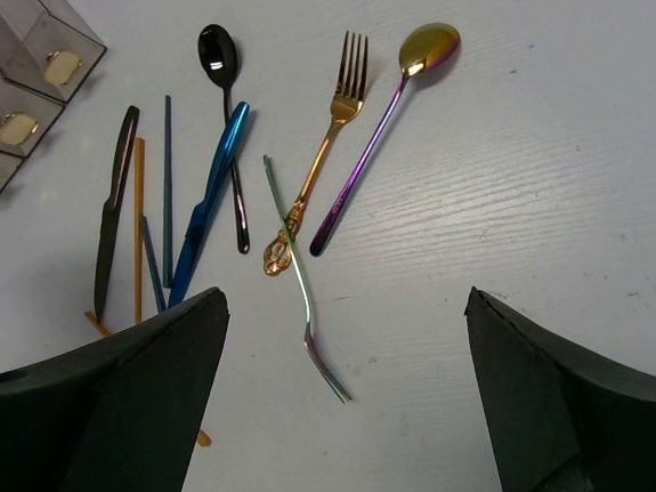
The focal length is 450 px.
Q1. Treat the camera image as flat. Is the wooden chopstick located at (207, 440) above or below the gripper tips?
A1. below

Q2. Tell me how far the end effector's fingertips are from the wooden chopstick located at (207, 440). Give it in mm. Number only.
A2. 300

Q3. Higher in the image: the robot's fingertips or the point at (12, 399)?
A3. the robot's fingertips

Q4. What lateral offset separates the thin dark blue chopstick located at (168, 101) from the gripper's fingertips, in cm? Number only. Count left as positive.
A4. +18.8

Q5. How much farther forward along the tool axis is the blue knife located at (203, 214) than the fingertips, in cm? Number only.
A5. 19.2

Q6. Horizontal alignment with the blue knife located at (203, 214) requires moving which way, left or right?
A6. left

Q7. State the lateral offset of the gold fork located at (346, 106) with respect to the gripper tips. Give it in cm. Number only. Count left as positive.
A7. +1.1

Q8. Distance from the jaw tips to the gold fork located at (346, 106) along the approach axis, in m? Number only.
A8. 0.235

